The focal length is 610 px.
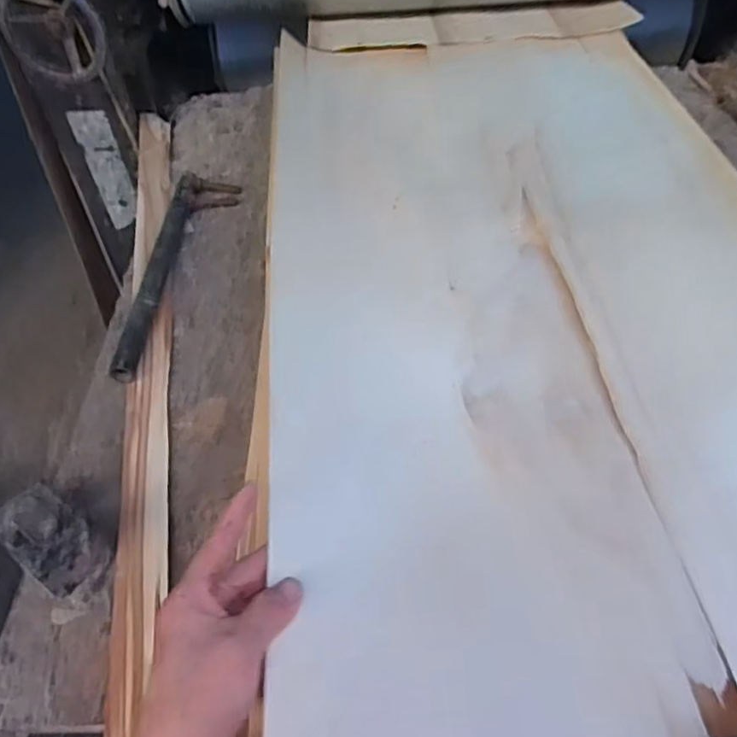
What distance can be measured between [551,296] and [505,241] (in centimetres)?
10.9

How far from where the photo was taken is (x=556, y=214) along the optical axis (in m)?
0.81

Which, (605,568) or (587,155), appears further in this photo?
(587,155)

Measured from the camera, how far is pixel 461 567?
421 millimetres

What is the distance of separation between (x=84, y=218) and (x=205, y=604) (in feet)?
4.17

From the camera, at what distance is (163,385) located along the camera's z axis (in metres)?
0.81

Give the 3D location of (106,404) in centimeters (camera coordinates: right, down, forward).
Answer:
(-34.1, 5.2, 79.5)

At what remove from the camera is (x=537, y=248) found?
76.2cm

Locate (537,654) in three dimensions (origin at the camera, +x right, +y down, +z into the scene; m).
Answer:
(0.111, 0.190, 0.387)

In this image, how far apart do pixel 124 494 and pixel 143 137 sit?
763 millimetres

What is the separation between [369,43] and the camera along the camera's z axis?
1191 mm

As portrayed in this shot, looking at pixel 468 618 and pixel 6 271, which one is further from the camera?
pixel 6 271

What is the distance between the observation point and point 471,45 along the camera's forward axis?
45.18 inches

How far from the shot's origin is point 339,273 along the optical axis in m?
0.66

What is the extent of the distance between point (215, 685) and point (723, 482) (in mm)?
457

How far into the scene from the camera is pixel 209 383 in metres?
0.81

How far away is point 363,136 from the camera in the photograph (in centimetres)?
91.6

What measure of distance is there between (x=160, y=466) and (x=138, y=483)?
3.2 cm

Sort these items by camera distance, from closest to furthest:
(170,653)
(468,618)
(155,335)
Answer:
1. (170,653)
2. (468,618)
3. (155,335)

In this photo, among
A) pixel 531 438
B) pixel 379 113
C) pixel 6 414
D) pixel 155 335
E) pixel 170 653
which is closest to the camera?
pixel 170 653

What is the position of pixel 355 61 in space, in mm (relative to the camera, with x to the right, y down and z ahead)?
(-22, -527, 1116)

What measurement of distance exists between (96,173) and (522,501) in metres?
1.13

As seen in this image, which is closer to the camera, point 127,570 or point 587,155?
point 127,570
